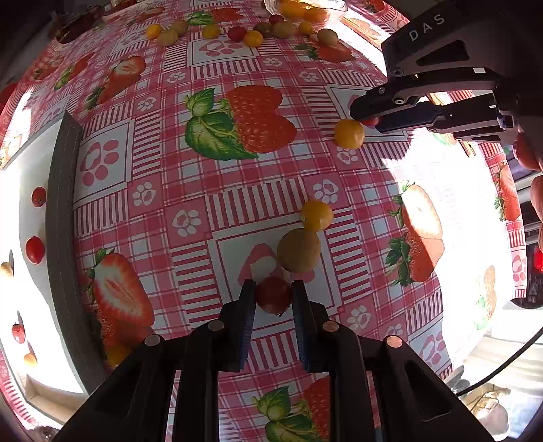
Question: Is a gripper opening of 0.46 in too small to fit around the brown round fruit at pixel column 298, row 249?
Answer: yes

Question: When the small yellow tomato at pixel column 349, row 131 is moved to the brown round fruit at pixel column 298, row 249, is the motion up or down in the image?
Answer: down

